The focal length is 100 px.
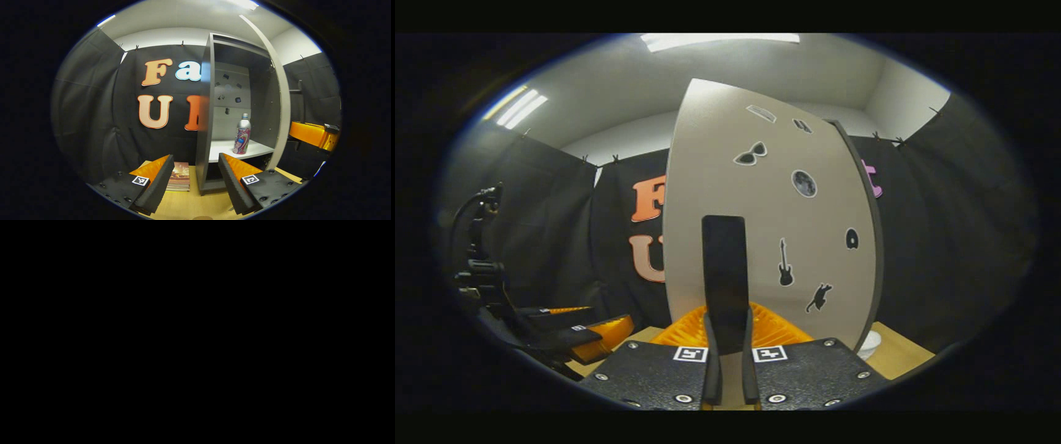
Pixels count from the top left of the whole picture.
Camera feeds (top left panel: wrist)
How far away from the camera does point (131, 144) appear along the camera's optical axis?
740mm

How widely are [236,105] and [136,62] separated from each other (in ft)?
3.471

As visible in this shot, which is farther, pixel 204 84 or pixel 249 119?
pixel 249 119

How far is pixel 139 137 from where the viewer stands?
2.460ft

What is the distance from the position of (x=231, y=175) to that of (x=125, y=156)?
1066mm

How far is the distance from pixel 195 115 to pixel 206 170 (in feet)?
1.587

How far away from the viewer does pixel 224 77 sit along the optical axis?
2.039 feet

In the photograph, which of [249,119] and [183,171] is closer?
[183,171]

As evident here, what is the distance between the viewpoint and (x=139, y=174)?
0.073 m

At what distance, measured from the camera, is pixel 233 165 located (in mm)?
98

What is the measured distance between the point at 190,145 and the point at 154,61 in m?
0.922

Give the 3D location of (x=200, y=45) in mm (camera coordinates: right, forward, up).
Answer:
(67, 791, 777)

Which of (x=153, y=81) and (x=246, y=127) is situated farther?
(x=153, y=81)

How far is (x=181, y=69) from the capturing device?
0.779 m

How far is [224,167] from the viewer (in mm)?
100

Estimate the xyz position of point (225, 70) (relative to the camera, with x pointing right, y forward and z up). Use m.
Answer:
(0.223, 0.623, 0.338)

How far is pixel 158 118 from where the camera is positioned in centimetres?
74.9
